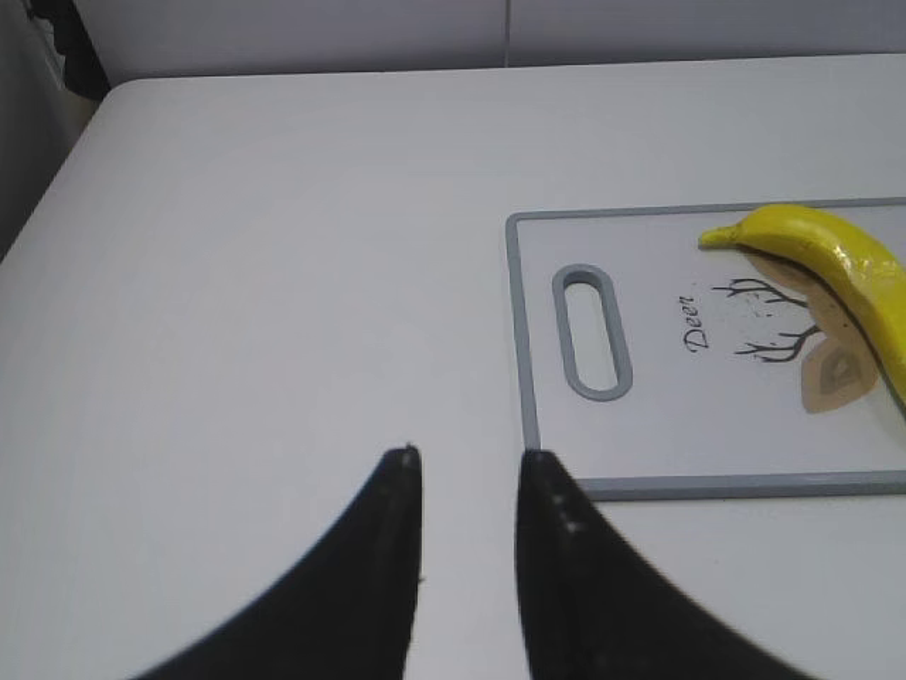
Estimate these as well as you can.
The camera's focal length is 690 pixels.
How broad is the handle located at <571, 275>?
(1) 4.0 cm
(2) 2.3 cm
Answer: (1) 4.0 cm
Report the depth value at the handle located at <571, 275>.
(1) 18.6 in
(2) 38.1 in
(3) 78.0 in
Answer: (1) 18.6 in
